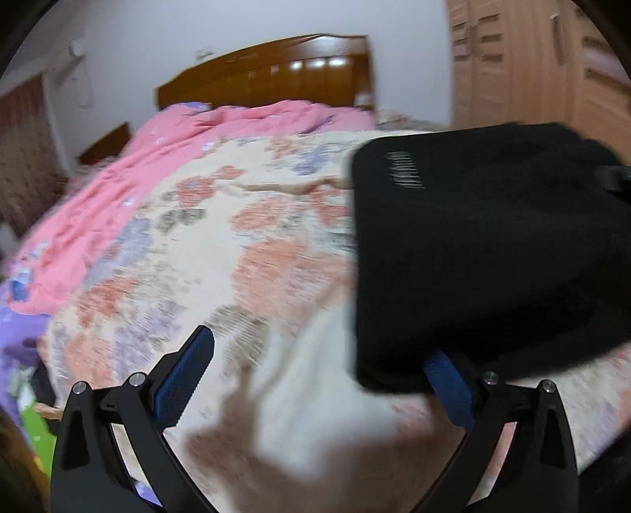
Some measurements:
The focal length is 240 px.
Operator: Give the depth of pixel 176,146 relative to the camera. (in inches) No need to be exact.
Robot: 34
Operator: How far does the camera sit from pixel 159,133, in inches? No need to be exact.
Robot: 44
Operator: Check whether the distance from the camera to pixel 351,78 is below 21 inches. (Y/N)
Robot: N
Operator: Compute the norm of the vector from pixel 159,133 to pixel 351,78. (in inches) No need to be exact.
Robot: 52
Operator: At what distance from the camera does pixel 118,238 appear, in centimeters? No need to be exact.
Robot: 28
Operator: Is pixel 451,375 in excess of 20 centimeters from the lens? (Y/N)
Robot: N
